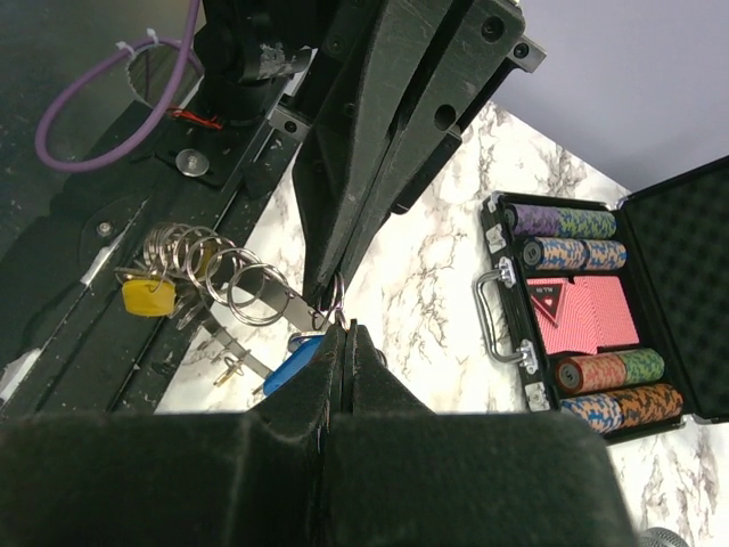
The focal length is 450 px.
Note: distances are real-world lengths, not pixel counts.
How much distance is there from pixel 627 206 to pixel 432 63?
564 millimetres

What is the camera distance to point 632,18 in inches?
21.39

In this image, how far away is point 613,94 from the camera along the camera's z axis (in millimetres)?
627

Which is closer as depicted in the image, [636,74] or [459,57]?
[459,57]

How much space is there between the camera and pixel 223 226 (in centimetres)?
42.9

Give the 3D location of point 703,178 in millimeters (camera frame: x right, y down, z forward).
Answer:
(423, -123, 557)

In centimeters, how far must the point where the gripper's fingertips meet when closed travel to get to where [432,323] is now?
33.6

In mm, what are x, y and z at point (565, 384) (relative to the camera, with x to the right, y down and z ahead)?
(216, 119, 486)

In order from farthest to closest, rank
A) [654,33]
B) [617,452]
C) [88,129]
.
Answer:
[654,33]
[617,452]
[88,129]

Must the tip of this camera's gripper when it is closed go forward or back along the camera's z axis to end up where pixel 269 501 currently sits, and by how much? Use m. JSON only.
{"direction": "back", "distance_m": 0.101}

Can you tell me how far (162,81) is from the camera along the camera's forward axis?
45.1cm

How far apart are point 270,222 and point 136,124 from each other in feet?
0.51

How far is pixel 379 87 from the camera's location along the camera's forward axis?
0.510ft

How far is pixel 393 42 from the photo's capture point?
152 mm

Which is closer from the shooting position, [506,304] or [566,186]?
[506,304]

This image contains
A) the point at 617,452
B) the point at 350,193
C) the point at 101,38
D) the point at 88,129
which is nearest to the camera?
the point at 350,193

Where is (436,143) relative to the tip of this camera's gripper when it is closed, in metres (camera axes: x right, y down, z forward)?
(0.032, -0.069, 0.016)

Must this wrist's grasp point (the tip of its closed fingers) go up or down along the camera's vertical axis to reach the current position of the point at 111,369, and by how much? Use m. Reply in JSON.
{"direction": "down", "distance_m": 0.053}

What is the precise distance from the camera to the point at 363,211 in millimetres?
158

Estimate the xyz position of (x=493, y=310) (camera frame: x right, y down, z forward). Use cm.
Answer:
(14.5, 4.0, 51.3)

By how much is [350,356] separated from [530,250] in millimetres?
465

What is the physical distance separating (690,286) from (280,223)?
0.51m

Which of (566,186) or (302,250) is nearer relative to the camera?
(302,250)

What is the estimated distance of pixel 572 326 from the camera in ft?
1.68

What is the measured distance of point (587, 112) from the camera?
2.172 ft

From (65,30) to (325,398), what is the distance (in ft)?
1.69

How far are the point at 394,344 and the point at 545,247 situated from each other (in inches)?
8.52
